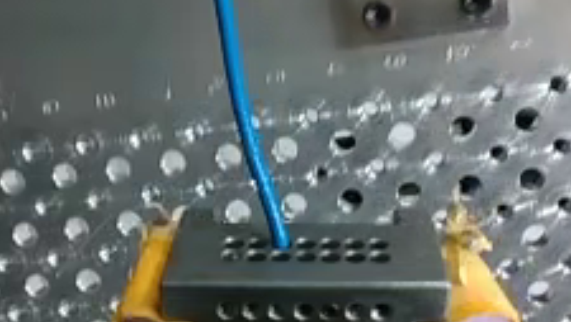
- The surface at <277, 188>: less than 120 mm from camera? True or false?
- False.
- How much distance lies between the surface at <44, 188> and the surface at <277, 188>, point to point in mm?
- 85 mm.
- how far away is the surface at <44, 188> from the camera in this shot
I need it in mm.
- 275 mm.
